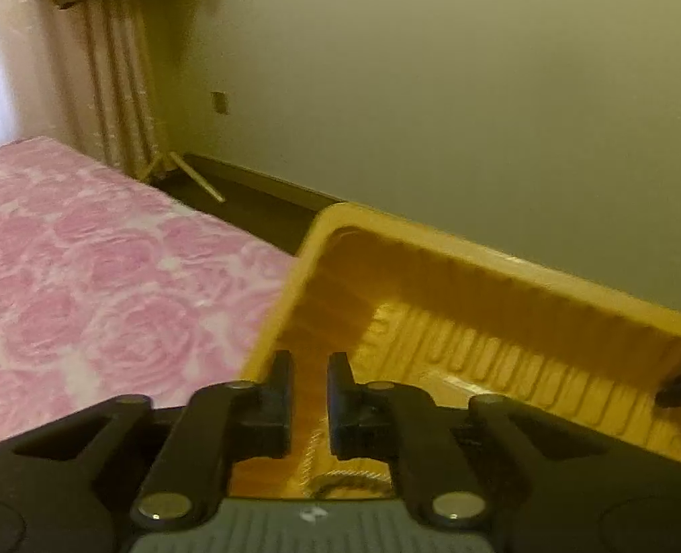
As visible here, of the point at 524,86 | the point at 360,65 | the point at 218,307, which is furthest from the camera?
the point at 360,65

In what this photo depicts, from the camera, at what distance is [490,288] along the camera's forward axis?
0.245m

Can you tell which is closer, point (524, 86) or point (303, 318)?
point (303, 318)

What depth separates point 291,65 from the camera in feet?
5.048

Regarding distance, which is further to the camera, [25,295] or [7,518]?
[25,295]

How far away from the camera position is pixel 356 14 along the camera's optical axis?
1.278m

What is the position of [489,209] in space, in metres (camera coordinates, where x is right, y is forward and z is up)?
(0.422, 1.361, 0.183)

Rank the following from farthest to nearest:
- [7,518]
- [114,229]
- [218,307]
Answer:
[114,229] > [218,307] > [7,518]

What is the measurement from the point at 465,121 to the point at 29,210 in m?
1.049

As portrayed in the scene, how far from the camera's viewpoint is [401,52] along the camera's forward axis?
1261 millimetres

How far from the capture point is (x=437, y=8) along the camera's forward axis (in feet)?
3.671

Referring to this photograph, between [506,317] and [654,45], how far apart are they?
3.124ft

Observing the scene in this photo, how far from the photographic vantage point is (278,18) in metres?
1.463

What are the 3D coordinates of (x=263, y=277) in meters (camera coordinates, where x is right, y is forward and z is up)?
(-0.077, 0.502, -0.001)

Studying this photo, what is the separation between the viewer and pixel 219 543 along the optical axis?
54 millimetres

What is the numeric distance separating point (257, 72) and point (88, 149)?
734mm

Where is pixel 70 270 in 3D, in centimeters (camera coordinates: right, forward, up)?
(-32.7, 54.9, 0.3)

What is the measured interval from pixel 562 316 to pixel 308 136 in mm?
1535

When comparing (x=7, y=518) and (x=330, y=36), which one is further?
(x=330, y=36)

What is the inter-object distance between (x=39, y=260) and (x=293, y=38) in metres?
1.193

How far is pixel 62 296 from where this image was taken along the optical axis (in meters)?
0.507

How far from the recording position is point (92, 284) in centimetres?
52.0

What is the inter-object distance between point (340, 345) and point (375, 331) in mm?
24
